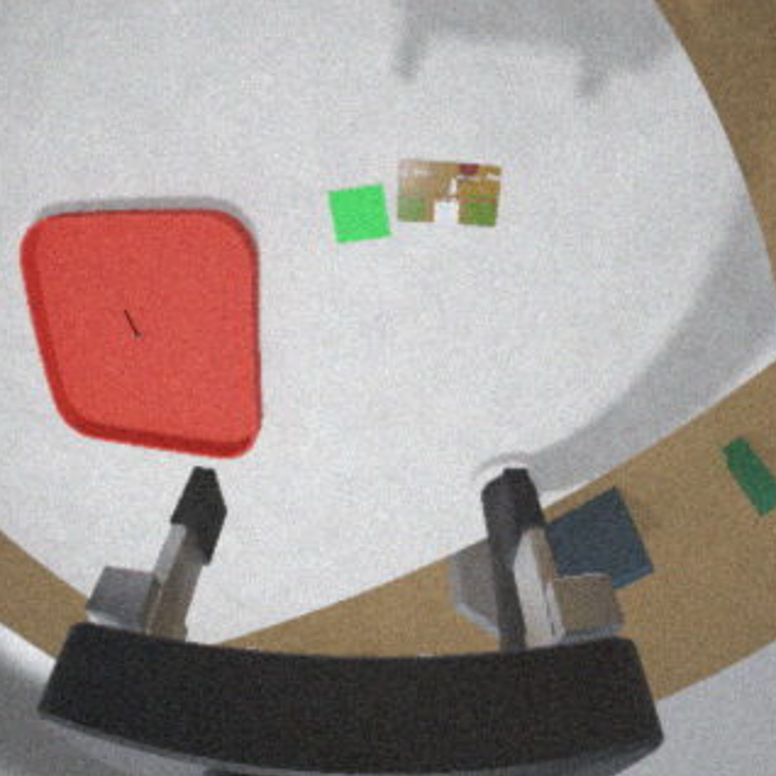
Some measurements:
### What distance separates the card from the camera?
0.360m

### For a student exercise: find the displacement, in the gripper frame, from the fingertips to the spot at pixel [106, 40].
0.239m to the left, 0.223m up and 0.291m forward

### What's the left-right and up-down distance between where the gripper is pointing and the card?
0.061m to the right and 0.057m up

